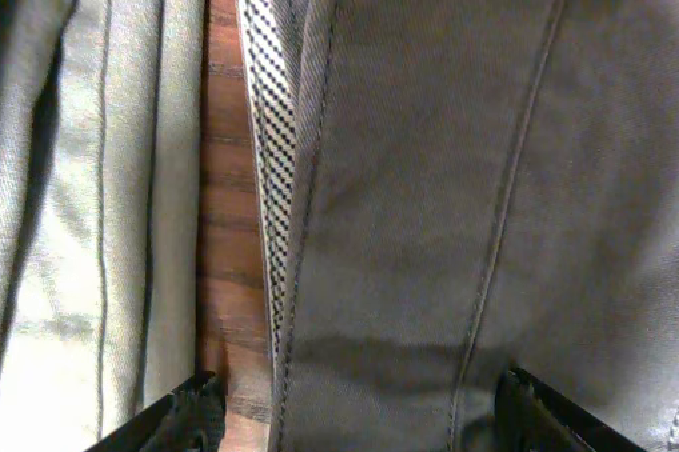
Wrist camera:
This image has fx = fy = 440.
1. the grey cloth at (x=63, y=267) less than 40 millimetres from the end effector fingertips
Nope.
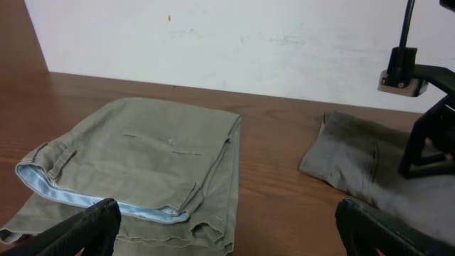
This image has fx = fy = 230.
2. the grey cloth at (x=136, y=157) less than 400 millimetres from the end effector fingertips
Yep.
